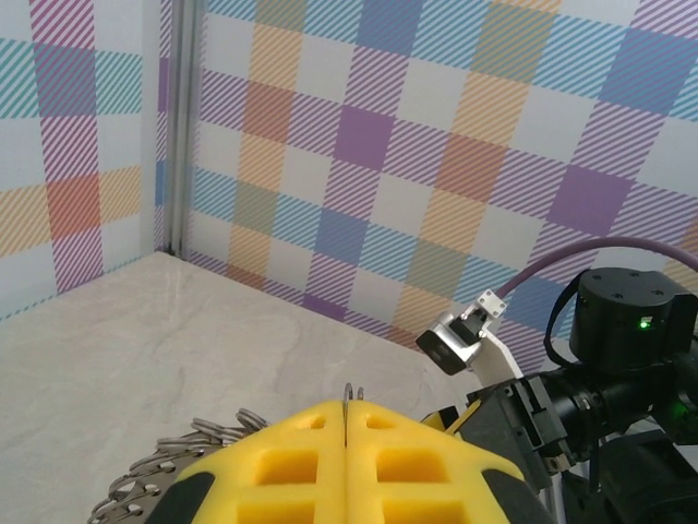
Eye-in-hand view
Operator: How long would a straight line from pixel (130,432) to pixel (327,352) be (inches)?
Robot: approximately 11.4 in
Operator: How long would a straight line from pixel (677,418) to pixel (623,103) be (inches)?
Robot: approximately 17.3 in
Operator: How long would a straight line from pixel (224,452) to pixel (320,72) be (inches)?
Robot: approximately 27.5 in
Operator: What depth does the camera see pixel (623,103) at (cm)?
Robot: approximately 56.3 cm
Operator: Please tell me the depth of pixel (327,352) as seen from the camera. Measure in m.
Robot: approximately 0.656 m
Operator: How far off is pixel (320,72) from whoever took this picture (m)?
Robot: approximately 0.681 m
